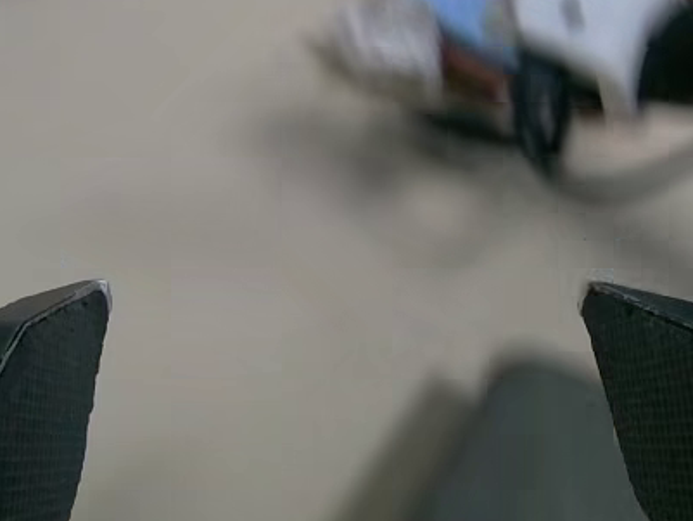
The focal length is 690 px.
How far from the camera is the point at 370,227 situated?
11.57 inches

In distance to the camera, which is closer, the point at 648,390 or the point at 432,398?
the point at 648,390

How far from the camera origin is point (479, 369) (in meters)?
0.247

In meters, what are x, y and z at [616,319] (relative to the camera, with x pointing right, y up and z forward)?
(0.037, -0.008, 0.098)

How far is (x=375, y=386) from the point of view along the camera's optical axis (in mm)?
233

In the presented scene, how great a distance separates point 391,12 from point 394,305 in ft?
0.593

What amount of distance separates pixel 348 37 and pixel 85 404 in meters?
0.320

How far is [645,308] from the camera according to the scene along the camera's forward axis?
0.298 ft

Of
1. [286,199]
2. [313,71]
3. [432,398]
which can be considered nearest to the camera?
[432,398]

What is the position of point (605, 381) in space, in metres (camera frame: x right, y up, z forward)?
(0.037, -0.017, 0.101)

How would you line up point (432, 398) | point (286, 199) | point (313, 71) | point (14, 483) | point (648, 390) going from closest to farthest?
1. point (14, 483)
2. point (648, 390)
3. point (432, 398)
4. point (286, 199)
5. point (313, 71)

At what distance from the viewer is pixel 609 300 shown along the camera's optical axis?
9.9 cm

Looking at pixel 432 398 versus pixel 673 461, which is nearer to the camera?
pixel 673 461

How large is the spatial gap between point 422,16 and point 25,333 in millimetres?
338

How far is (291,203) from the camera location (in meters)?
0.295

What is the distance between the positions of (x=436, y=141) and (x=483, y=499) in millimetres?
217

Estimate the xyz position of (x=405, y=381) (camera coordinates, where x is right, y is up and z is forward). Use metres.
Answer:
(0.020, -0.042, 0.237)

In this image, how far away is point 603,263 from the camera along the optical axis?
1.002 feet

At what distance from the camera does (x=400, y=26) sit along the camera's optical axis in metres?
0.363

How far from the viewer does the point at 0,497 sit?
63 millimetres

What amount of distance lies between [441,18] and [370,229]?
171mm

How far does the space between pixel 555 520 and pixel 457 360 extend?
0.271 feet

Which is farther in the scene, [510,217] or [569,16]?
[510,217]
